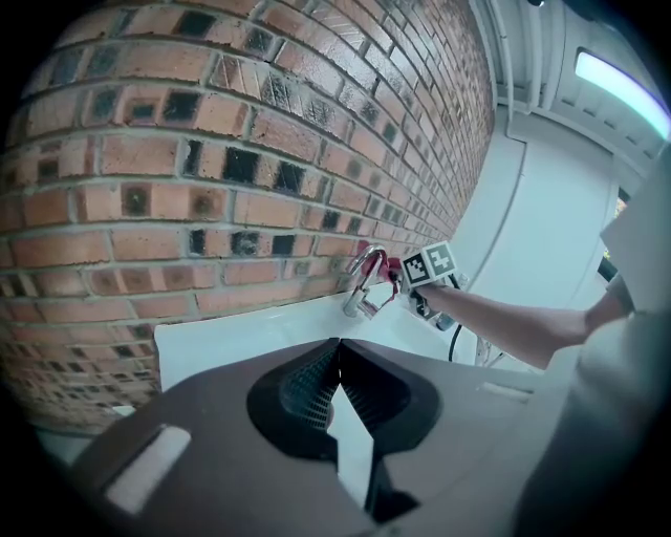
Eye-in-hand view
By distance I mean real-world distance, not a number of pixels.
As the crow flies, the point at (471, 235) to the point at (228, 165) is 1741 mm.
Of the point at (395, 334) and the point at (303, 366), the one with the larger depth is the point at (395, 334).
The image puts the point at (236, 160) at a depth of 170 mm.
